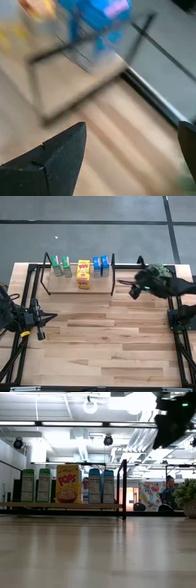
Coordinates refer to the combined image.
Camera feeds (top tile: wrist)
(1) Give the lateral move that would center the gripper on the blurred blue box at (95, 13).
Solution: For the fingers to line up with the blurred blue box at (95, 13), the hand should shift 0.042 meters left.
